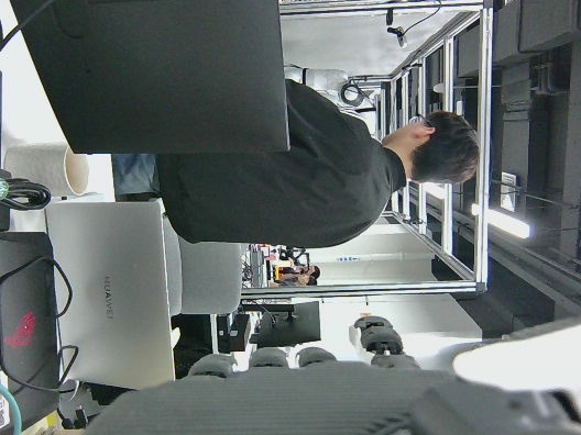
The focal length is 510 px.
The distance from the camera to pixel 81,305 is 32 inches.
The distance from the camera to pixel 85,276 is 32 inches.
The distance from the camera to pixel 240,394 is 4 inches.
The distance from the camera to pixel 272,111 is 27 inches.
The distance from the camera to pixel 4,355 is 26 inches.
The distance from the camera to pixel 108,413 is 4 inches.
